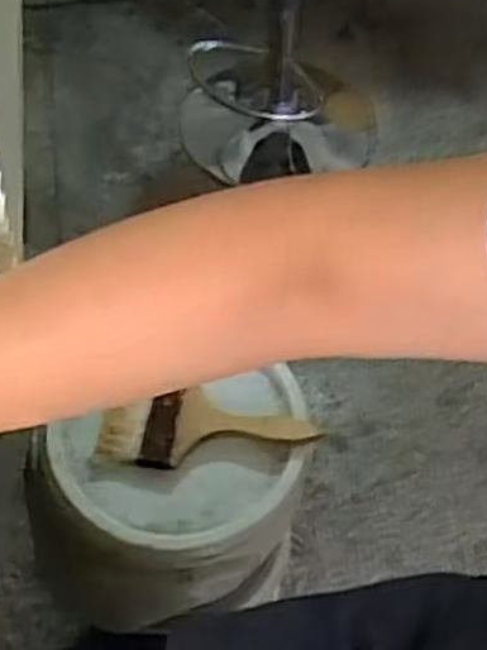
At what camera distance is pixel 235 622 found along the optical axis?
53.1 centimetres

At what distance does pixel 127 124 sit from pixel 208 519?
44.87 inches

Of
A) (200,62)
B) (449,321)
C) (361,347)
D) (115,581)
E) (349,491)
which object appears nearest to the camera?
(449,321)

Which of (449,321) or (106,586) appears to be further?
(106,586)

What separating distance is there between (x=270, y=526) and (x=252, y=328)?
48.6 cm

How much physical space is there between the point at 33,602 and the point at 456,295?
105.6 cm

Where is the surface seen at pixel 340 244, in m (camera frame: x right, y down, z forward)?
(0.037, -0.031, 0.337)

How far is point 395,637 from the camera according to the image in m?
0.511

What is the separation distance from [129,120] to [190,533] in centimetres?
115.9

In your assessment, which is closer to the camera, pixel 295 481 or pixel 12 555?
pixel 295 481

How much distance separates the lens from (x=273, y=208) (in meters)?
0.355

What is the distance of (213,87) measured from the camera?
183.5cm

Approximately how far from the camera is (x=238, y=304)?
0.353 m

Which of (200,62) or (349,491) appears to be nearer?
(349,491)

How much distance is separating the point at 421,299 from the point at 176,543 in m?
0.517

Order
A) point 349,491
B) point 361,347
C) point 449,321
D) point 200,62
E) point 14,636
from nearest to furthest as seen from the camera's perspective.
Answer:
point 449,321, point 361,347, point 14,636, point 349,491, point 200,62

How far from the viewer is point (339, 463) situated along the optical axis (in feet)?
4.457

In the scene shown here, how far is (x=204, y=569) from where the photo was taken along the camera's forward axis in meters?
0.807

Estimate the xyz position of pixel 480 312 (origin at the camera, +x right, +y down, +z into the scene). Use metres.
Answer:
(0.085, -0.004, 0.317)

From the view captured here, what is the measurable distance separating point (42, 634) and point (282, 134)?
0.959 meters

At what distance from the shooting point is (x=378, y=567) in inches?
50.10

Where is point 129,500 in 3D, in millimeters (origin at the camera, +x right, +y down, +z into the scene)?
(-101, 156, 809)

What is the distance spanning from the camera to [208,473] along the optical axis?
2.714 ft
